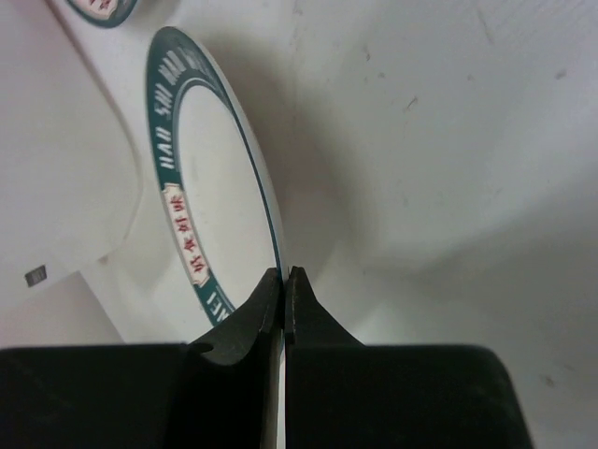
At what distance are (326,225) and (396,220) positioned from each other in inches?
1.47

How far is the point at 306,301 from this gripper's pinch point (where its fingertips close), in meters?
0.047

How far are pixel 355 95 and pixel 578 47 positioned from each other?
64 millimetres

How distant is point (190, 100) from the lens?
19.4 centimetres

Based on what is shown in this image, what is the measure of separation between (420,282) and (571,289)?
1.98 inches

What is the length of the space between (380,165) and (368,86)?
0.028 metres

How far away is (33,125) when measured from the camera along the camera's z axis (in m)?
0.245

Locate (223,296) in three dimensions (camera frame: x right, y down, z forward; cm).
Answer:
(-5.4, 4.8, 25.7)

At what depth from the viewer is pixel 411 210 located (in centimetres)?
13.4

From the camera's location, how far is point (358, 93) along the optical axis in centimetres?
12.9

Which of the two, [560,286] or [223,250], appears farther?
[223,250]

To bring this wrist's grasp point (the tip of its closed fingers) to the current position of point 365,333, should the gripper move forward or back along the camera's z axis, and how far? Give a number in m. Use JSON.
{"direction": "forward", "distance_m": 0.035}

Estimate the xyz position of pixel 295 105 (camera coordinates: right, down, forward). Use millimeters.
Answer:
(-2, -50, 151)

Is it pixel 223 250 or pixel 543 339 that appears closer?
pixel 543 339

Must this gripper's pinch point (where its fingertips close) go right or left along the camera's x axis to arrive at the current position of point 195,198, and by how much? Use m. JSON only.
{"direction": "left", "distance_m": 0.064}

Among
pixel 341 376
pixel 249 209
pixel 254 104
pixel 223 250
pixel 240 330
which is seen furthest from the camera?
pixel 223 250

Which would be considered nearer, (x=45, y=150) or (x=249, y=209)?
(x=249, y=209)

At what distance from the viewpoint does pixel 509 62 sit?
9.4 cm

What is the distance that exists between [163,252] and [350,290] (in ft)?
0.745

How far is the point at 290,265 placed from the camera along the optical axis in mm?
202

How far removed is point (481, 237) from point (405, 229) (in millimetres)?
28

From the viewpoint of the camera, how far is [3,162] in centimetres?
22.8

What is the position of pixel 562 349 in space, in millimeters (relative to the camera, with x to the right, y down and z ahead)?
(84, 39, 117)

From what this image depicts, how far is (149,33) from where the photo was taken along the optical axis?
0.672 ft

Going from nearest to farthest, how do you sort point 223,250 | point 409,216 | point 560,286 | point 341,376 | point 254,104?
point 341,376 → point 560,286 → point 409,216 → point 254,104 → point 223,250

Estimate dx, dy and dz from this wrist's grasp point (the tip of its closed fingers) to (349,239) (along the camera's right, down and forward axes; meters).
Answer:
(0.027, -0.014, 0.013)

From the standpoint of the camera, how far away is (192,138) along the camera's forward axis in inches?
8.42
